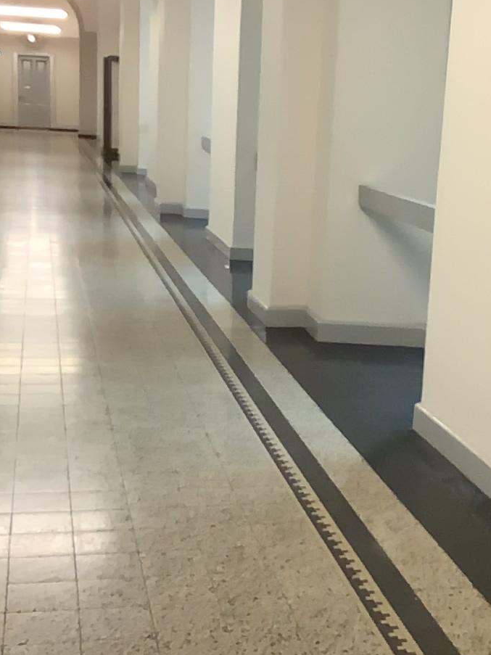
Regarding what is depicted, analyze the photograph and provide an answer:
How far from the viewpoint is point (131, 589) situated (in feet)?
11.3

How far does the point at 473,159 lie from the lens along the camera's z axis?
4.53 meters

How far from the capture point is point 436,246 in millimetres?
4766

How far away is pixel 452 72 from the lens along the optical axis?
4637mm

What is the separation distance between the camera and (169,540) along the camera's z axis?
3832mm

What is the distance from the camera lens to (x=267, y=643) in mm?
3132

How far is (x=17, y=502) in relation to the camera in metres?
4.13

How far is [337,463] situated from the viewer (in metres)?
4.63
